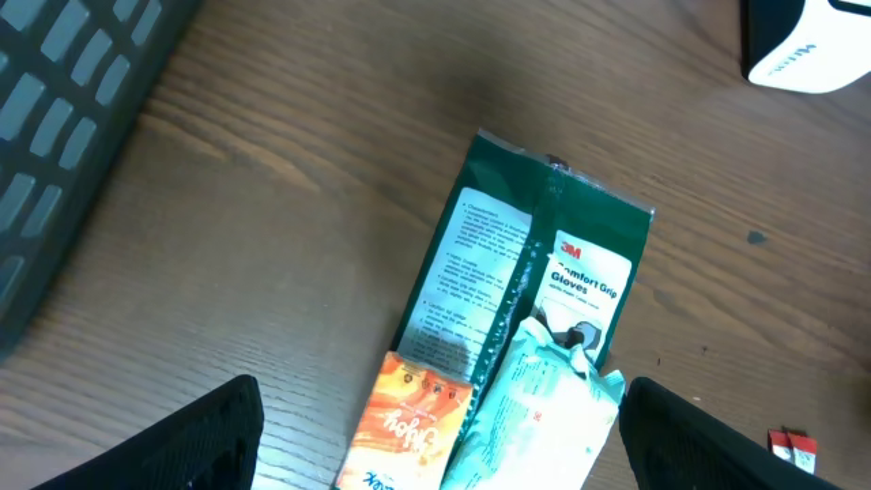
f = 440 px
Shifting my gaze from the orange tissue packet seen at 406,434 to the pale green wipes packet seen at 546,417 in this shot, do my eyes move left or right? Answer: right
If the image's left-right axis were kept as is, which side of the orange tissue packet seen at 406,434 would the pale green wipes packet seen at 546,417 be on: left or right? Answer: right
